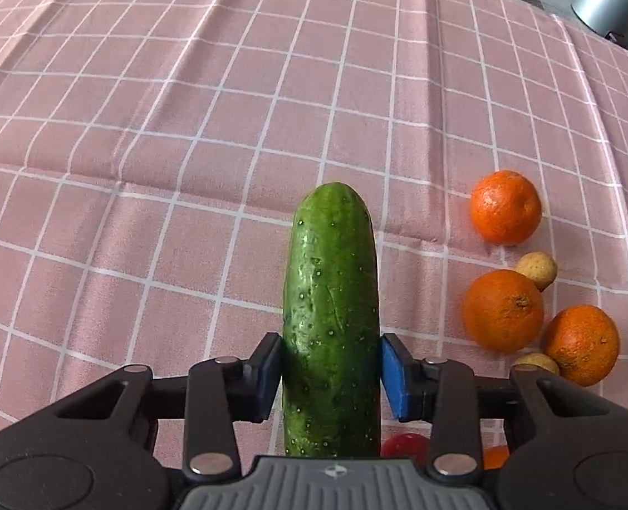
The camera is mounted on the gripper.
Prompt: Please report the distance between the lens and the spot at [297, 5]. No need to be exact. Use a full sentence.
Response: The estimated depth of the spot at [297, 5] from the camera is 30 centimetres.

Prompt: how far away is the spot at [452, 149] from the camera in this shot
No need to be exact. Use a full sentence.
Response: The range from the camera to the spot at [452, 149] is 26 centimetres.

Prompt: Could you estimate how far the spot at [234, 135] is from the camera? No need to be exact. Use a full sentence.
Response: The image puts the spot at [234, 135] at a depth of 24 centimetres.

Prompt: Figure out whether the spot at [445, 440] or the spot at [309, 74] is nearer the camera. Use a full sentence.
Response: When the spot at [309, 74] and the spot at [445, 440] are compared by distance to the camera, the closer is the spot at [445, 440].

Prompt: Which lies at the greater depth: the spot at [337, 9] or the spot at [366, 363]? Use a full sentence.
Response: Comparing the spot at [366, 363] and the spot at [337, 9], the more distant object is the spot at [337, 9].

